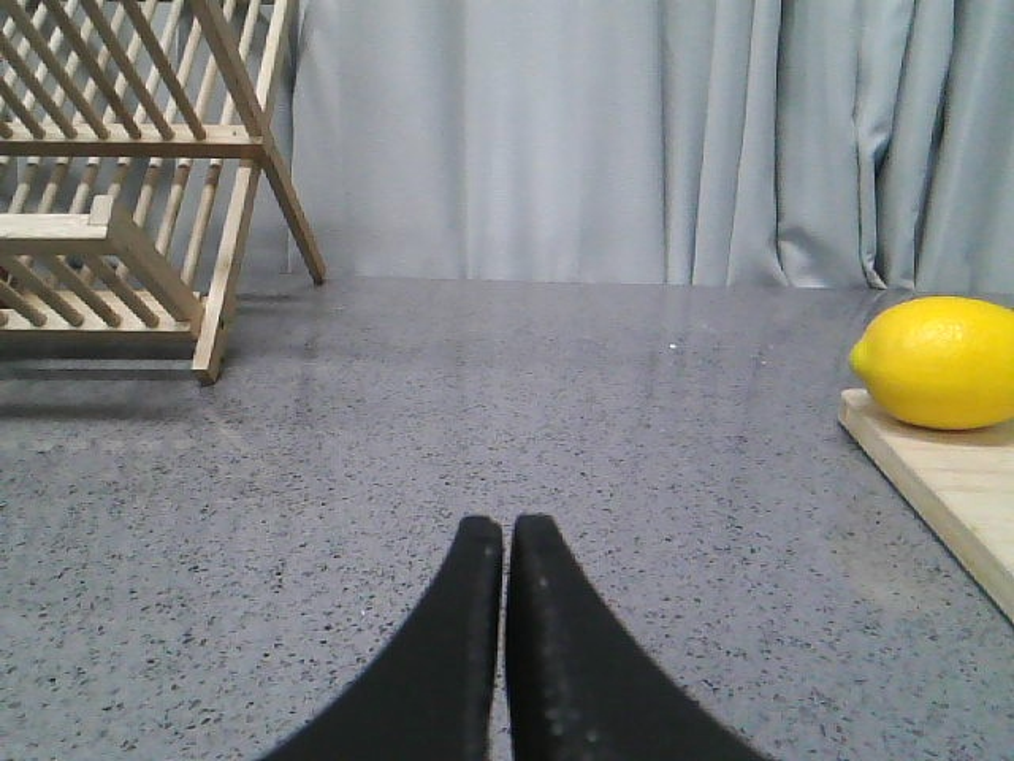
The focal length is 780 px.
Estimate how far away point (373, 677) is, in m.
0.073
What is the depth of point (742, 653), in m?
0.260
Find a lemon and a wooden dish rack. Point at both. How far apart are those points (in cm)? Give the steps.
Lemon: at (935, 357), depth: about 35.9 cm
Wooden dish rack: at (192, 135), depth: about 56.0 cm
Offset across the image: about 44.7 cm
Depth offset = 56.0 - 35.9 = 20.1 cm
Straight-line distance = sqrt(offset across the image^2 + depth offset^2) = sqrt(44.7^2 + 20.1^2) = 49.0 cm
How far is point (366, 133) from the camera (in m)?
0.739
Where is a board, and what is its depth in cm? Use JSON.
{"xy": [953, 474], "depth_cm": 34.3}
